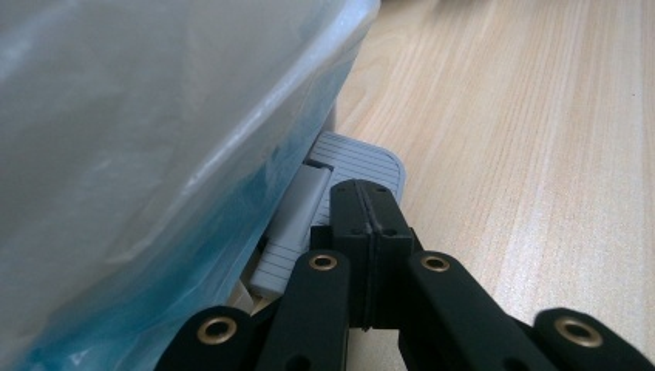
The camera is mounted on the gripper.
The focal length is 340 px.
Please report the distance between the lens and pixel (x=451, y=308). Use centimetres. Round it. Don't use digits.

six centimetres

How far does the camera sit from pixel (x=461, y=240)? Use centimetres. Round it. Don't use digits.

twelve centimetres

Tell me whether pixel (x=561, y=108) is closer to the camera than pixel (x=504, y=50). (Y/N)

Y

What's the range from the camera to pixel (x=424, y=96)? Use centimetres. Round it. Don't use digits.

seventeen centimetres

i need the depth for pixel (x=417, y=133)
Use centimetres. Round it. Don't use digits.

sixteen centimetres

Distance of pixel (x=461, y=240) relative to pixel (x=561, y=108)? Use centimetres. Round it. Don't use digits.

nine centimetres

